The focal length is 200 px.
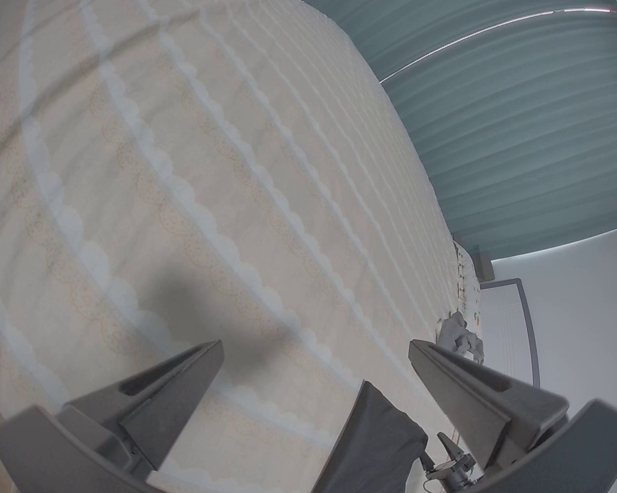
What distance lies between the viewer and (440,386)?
0.060 metres

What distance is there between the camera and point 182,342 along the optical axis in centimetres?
11.3

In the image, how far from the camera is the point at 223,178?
160 mm

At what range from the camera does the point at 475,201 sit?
49.49 inches

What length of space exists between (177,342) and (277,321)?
83mm

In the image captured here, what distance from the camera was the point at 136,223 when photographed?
0.354 feet

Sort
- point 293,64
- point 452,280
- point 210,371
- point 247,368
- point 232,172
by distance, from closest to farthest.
point 210,371 < point 247,368 < point 232,172 < point 293,64 < point 452,280

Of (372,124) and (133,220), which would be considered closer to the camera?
(133,220)

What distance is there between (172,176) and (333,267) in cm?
18.4

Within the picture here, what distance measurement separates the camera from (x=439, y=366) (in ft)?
0.203

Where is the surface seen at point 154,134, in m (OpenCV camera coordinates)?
(-0.121, -0.087, 0.122)

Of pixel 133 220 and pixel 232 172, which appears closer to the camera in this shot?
pixel 133 220

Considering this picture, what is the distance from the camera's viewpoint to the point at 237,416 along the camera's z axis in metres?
0.122

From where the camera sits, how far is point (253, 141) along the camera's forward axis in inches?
7.48

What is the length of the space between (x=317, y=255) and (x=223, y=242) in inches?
4.12

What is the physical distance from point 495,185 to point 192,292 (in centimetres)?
180.4

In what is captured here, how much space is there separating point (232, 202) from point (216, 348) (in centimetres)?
11.7

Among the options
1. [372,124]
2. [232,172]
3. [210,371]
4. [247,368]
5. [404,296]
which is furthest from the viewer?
[372,124]

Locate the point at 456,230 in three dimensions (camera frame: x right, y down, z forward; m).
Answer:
(1.268, -0.141, 1.482)

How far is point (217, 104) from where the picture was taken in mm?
166

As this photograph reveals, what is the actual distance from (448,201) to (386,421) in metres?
1.638

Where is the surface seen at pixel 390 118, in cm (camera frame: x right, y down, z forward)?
(34.7, -54.6, 73.2)
